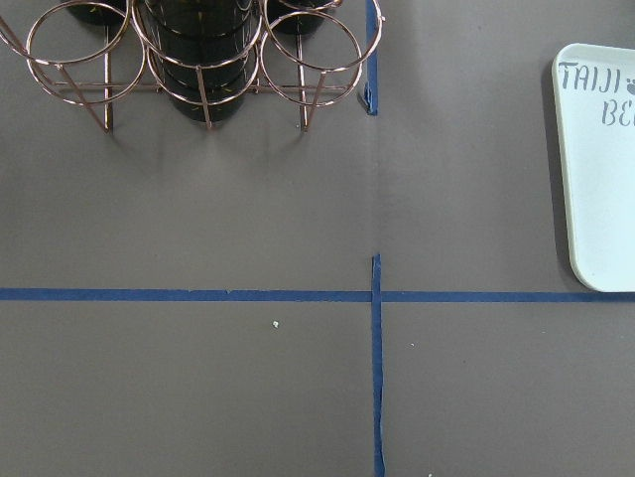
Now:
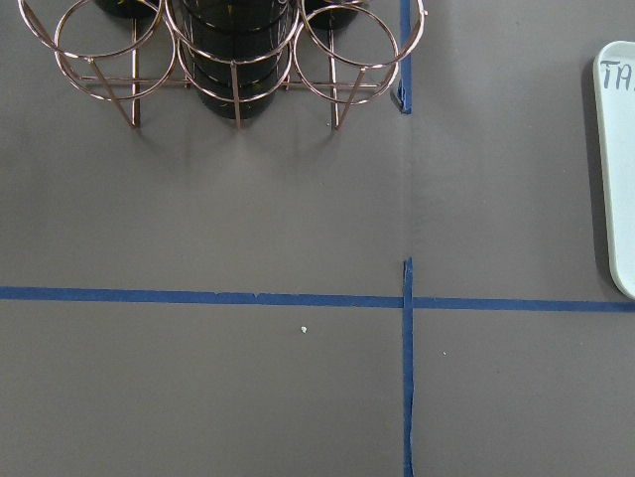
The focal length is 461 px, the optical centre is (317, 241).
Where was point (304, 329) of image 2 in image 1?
[275, 324]
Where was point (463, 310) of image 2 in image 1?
[430, 303]
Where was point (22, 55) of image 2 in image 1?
out of view
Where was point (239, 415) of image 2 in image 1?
[214, 409]
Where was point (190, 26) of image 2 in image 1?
[157, 33]
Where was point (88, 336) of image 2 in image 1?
[64, 335]
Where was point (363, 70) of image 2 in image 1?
[324, 73]
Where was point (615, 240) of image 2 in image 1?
[575, 234]
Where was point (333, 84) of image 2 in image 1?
[302, 87]
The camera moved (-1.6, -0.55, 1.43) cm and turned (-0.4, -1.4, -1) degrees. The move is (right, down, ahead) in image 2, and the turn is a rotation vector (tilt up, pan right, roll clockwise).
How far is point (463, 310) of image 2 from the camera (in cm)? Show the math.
Match in image 1: (430, 303)
Lens distortion: small
Without the rotation = (430, 303) rotated by (0.4, 1.4, 1) degrees = (441, 302)
Disparity in x = 441 − 463 = -22 px
Pixels from centre = 441 − 317 = 124 px
Depth = (focal length × move right − pixels from centre × move ahead) / disparity = (461 × (-1.6) − 124 × 1.43) / (-22) = (-737.6 − 177.32) / (-22) = -914.92 / (-22) = 41.6 cm
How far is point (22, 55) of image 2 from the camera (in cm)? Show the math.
Match in image 1: out of view, so can't triangulate
Depth ≈ 38.8 cm
